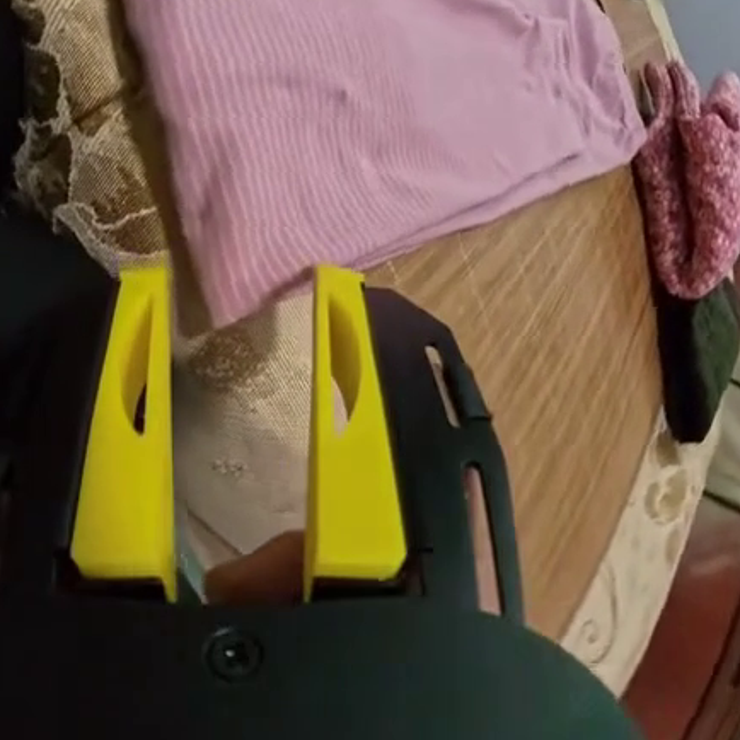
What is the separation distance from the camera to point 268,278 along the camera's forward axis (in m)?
0.246

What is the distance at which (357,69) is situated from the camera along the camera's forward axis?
27.3 cm

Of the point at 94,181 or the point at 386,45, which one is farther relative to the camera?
the point at 386,45

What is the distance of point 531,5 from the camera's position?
484 mm

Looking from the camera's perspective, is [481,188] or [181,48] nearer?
[181,48]

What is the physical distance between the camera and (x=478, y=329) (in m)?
0.444

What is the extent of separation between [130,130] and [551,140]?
451 mm

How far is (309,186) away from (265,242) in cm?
4.9

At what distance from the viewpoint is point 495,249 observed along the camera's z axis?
0.455m

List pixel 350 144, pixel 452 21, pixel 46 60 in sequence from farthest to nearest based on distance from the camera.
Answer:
1. pixel 452 21
2. pixel 350 144
3. pixel 46 60

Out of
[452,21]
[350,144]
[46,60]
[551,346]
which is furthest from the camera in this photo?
[551,346]

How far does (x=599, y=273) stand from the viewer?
0.691 meters

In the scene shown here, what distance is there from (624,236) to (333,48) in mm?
721

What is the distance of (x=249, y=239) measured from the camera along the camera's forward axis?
9.32 inches

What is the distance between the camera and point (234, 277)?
23.8cm

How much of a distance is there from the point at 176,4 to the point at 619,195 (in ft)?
2.671

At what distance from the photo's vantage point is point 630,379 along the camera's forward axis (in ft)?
2.817

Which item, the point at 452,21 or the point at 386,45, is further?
the point at 452,21

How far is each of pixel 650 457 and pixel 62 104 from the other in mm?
1225

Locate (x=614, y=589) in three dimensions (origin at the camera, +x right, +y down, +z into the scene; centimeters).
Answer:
(49.9, 43.3, 86.4)

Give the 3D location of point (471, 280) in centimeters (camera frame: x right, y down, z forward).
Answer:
(9.3, -7.7, 42.7)

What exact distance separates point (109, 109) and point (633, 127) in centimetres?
80.5

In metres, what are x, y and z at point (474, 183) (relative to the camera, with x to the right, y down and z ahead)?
(0.092, -0.148, 0.375)
